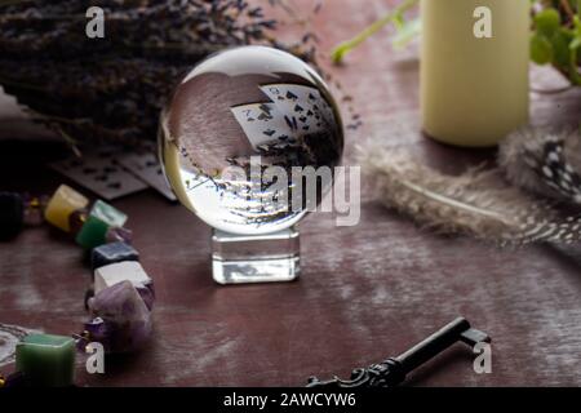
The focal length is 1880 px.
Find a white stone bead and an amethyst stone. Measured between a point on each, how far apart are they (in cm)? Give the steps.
White stone bead: at (120, 275), depth ≈ 62.9 cm
Amethyst stone: at (122, 318), depth ≈ 60.6 cm
Offset across the image ≈ 1.3 cm
Depth offset = 62.9 − 60.6 = 2.3 cm
Distance = √(offset across the image² + depth offset²) = √(1.3² + 2.3²) = 2.6 cm
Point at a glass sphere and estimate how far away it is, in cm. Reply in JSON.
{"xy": [248, 138], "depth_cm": 61.3}
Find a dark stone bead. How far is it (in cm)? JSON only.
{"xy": [112, 254], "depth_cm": 64.8}
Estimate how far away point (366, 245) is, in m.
0.676
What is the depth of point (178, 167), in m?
0.625
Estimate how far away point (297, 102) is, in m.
0.619
